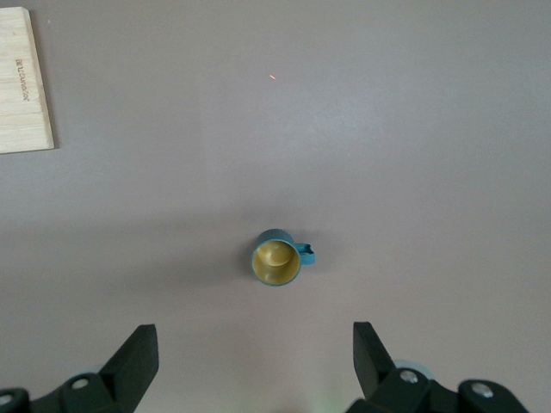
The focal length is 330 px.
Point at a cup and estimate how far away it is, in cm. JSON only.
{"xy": [278, 258], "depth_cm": 63.7}
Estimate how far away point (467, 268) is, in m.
0.643
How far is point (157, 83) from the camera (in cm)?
59.8
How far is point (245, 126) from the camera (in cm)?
60.8
